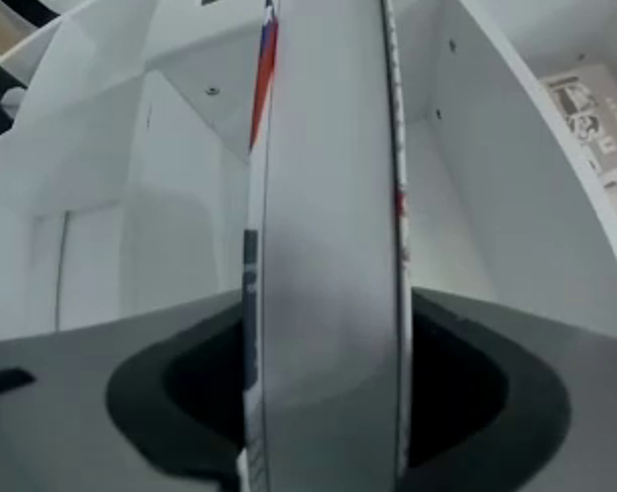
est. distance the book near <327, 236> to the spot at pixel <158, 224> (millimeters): 221
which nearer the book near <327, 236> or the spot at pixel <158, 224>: book near <327, 236>
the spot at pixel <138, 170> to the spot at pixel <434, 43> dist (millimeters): 328
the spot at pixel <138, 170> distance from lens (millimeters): 236
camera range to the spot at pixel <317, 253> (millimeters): 80
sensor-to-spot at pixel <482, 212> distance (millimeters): 322
